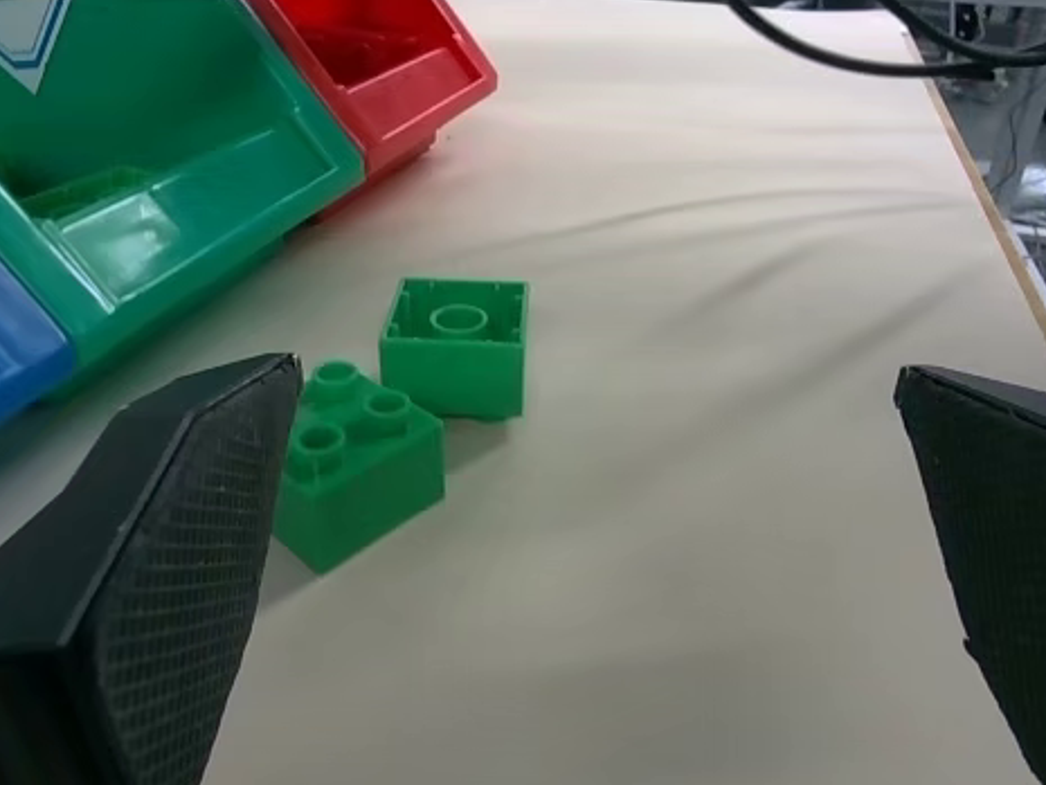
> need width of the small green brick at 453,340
32mm
